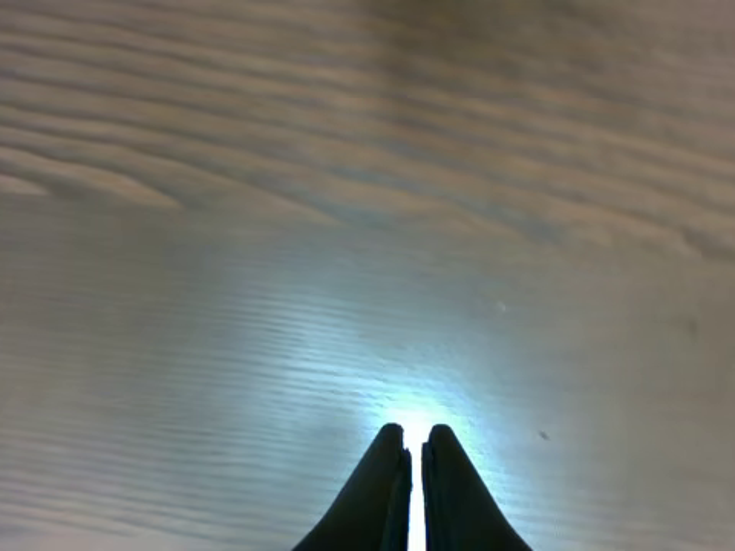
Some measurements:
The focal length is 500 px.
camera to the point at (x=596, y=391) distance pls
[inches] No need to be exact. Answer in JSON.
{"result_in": 10}
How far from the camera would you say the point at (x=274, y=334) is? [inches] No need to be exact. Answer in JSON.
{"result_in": 10}
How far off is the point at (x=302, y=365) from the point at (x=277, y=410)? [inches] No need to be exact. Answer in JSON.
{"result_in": 1}
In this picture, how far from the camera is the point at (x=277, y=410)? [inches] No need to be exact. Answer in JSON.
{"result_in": 10}
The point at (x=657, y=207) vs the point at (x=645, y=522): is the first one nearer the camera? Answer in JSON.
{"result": true}
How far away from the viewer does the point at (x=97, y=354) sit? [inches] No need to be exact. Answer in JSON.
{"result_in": 10}
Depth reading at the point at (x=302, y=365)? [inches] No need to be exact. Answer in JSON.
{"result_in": 10}
